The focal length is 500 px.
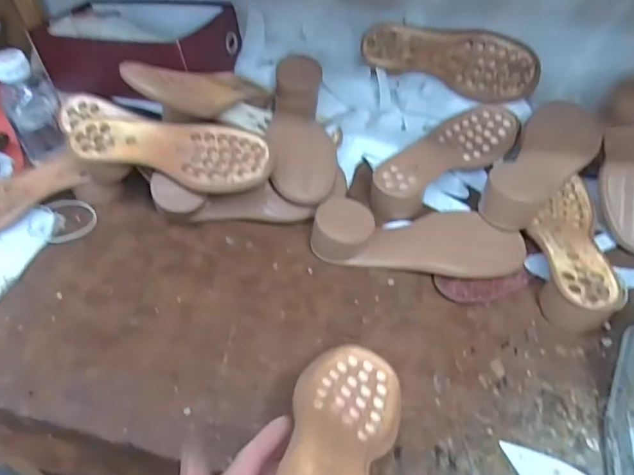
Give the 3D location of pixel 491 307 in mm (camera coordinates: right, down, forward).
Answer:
(187, 76, 549)

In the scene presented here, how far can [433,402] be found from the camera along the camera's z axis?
0.478 m

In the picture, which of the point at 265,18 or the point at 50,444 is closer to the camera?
the point at 50,444

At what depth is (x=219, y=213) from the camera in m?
0.627

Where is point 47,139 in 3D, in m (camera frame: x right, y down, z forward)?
(-0.356, -0.129, 0.641)

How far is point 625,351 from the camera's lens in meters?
0.503

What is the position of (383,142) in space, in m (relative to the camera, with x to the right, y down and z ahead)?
(0.095, -0.135, 0.717)

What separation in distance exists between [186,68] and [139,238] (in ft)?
0.756

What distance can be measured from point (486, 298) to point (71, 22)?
0.687 metres

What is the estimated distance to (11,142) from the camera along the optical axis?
712mm

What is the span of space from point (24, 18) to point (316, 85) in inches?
20.29

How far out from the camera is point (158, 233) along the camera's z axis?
0.613 metres

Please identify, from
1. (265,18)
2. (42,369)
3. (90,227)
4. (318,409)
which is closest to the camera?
(318,409)

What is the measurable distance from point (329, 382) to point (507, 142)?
1.413ft

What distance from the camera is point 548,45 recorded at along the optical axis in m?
0.703

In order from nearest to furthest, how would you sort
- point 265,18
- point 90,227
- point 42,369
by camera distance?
point 42,369 < point 90,227 < point 265,18

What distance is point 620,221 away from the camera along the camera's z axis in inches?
23.74

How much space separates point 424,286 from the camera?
563 millimetres

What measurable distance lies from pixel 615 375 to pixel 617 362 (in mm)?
17

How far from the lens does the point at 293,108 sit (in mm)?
705

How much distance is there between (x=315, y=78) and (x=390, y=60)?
0.370ft

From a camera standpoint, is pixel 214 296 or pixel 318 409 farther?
pixel 214 296

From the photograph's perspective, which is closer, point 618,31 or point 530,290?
point 530,290
